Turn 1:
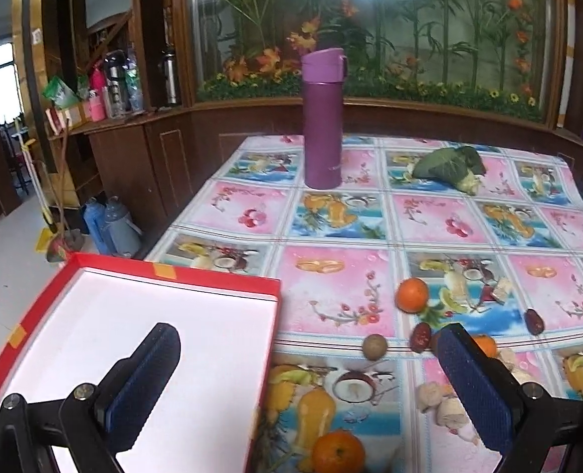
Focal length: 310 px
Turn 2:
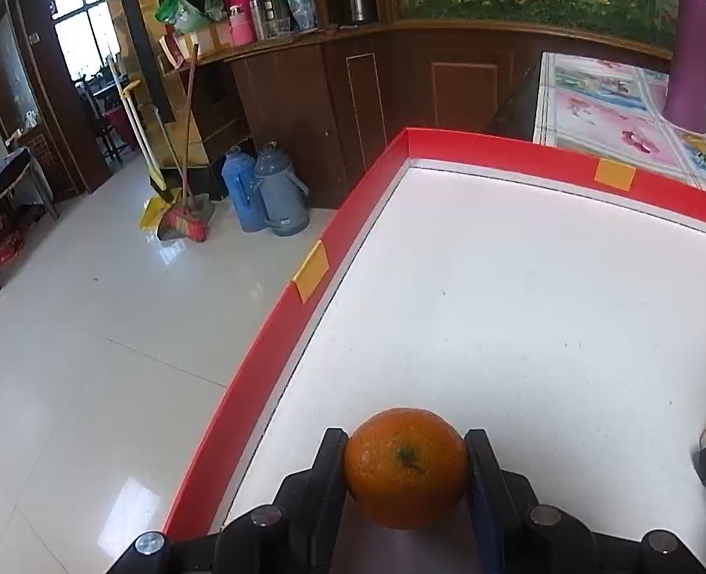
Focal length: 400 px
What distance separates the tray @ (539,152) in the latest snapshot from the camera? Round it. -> 22 cm from the camera.
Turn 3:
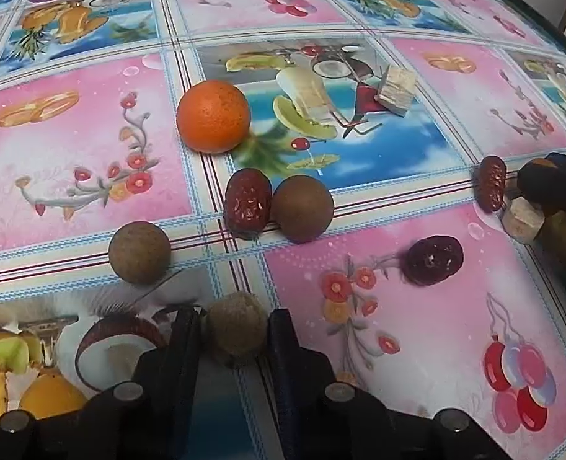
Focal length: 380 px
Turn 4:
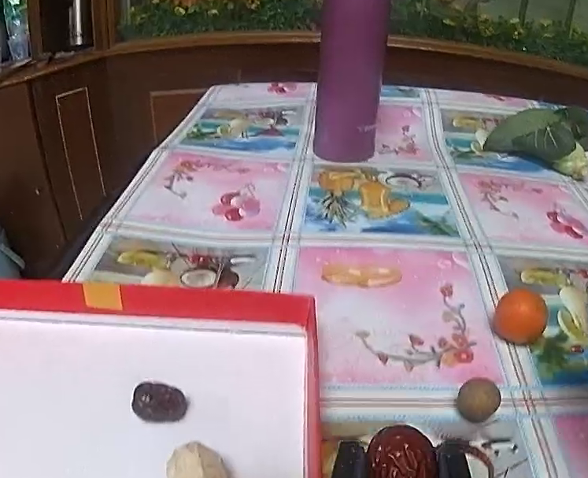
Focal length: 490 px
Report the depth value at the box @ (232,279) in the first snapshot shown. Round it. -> Approximately 29 cm.
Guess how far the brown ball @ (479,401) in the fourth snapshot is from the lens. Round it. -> I'd say 22 cm.
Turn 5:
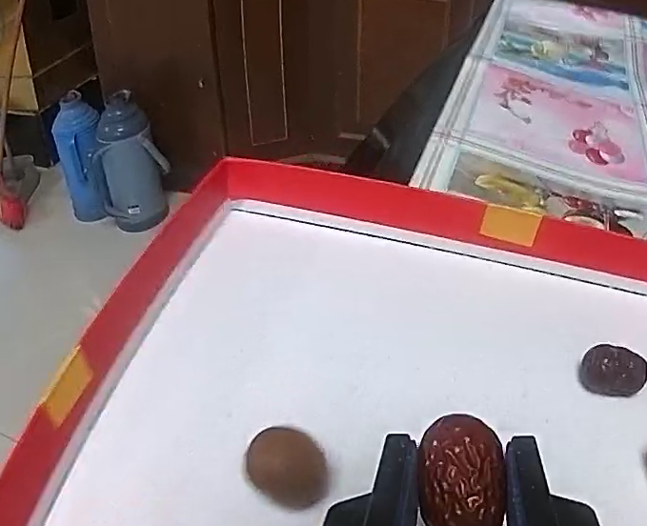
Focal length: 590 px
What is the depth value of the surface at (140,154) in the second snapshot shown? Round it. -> 318 cm, roughly.
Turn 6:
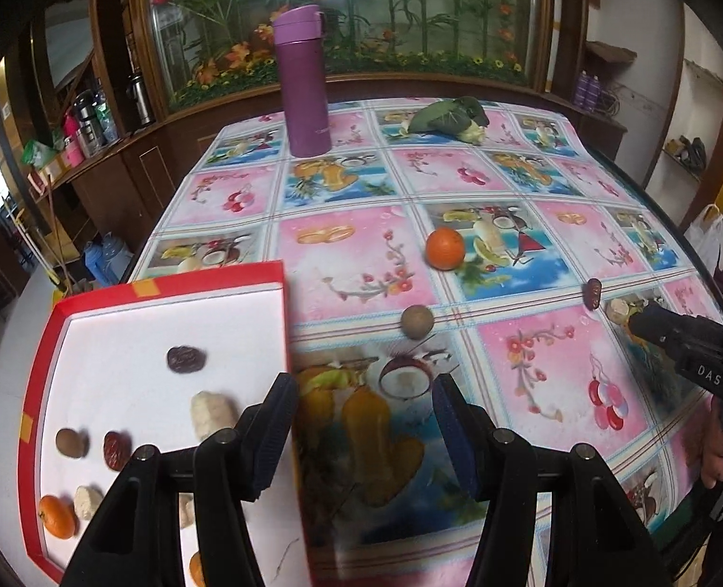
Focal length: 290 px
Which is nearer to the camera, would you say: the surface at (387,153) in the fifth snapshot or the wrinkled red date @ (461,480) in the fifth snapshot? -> The wrinkled red date @ (461,480) in the fifth snapshot is the nearer one.
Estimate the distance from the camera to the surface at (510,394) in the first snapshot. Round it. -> Somewhere near 6 cm.
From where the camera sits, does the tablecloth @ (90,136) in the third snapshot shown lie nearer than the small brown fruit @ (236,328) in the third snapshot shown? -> No
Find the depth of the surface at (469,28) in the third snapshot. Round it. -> 32 cm from the camera.
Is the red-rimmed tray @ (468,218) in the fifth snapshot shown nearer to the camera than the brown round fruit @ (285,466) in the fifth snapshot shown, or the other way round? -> That's the brown round fruit.
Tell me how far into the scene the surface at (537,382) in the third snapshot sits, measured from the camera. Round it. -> Estimated at 13 cm.
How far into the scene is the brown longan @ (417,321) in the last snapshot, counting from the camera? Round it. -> I'd estimate 18 cm.
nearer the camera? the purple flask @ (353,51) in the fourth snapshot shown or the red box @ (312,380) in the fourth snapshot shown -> I'd say the red box.
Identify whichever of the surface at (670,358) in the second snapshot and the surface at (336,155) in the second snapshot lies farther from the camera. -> The surface at (336,155) in the second snapshot, by depth.
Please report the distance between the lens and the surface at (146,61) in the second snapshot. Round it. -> Its depth is about 155 cm.
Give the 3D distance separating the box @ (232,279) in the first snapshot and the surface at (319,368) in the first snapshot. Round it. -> Approximately 12 cm.
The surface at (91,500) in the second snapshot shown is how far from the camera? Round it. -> It's 94 cm away.
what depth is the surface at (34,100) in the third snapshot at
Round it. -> The surface at (34,100) in the third snapshot sits about 18 cm away.
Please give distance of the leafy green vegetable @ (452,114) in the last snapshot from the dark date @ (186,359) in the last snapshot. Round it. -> They're about 48 cm apart.
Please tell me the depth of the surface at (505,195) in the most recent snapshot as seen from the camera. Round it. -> Roughly 31 cm from the viewpoint.
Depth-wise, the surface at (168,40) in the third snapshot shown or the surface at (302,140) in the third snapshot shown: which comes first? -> The surface at (302,140) in the third snapshot shown is nearer the lens.
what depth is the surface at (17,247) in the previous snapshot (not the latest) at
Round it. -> About 162 cm from the camera.
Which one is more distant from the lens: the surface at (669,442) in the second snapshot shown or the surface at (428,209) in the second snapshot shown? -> The surface at (428,209) in the second snapshot shown is the more distant one.
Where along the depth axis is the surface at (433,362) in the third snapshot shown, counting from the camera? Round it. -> It's roughly 13 cm from the lens.
